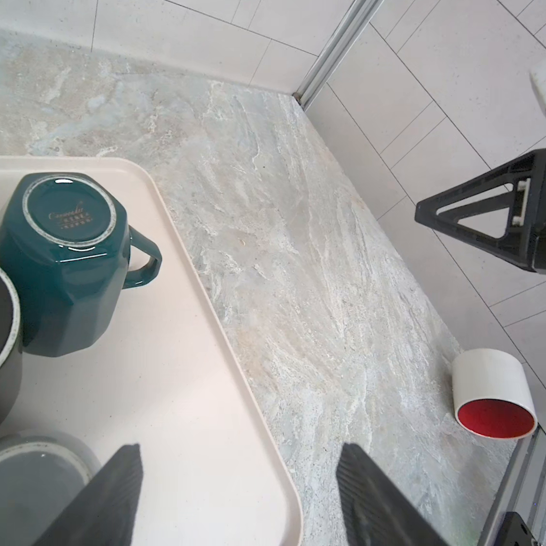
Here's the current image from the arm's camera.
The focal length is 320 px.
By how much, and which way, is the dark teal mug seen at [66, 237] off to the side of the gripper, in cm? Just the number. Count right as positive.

-9.1

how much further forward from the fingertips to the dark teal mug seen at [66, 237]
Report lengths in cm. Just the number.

9.6

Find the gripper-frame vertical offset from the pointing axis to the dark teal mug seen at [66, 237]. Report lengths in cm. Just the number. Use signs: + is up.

2.5

